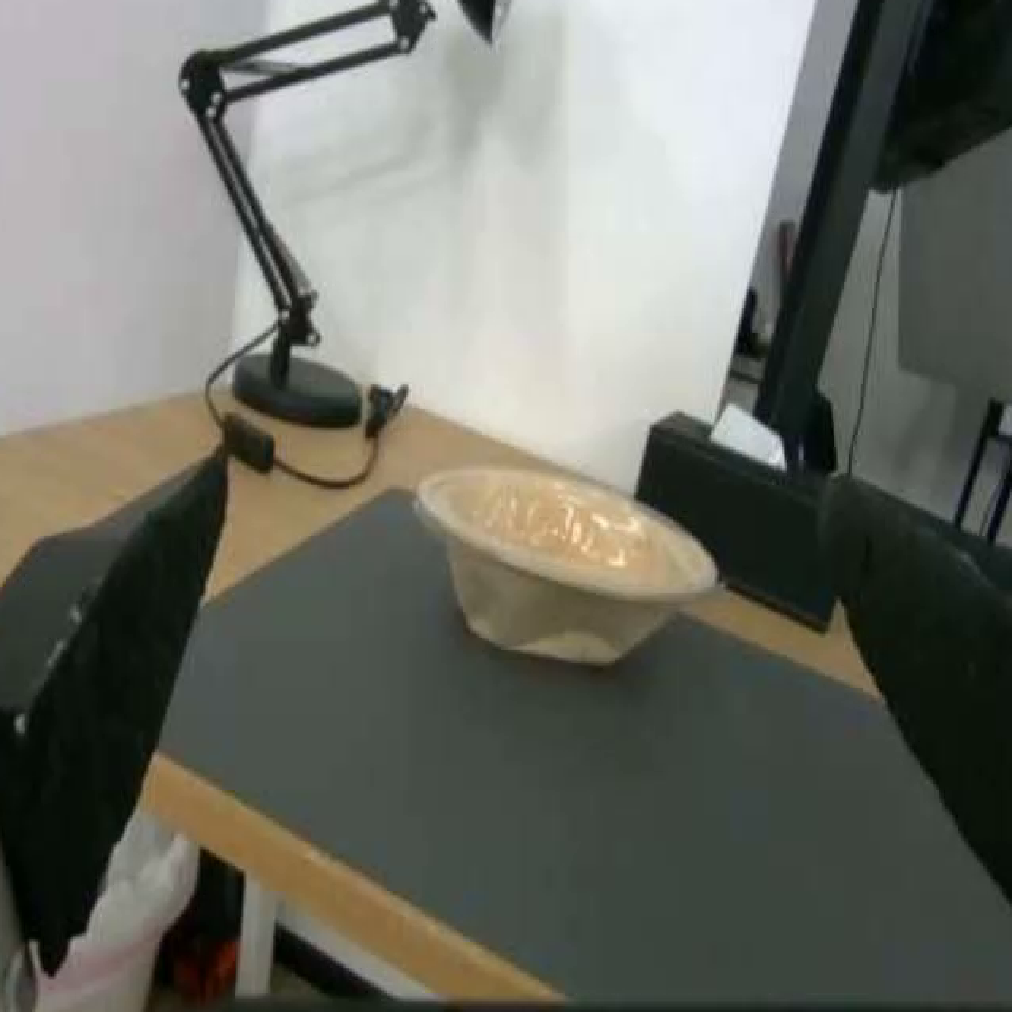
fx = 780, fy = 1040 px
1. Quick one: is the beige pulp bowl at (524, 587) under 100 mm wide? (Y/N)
N
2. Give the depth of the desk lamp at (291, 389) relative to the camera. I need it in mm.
834 mm
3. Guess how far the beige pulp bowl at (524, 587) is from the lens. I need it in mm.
493 mm
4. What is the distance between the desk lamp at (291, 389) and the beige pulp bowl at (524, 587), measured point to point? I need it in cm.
42.7 cm
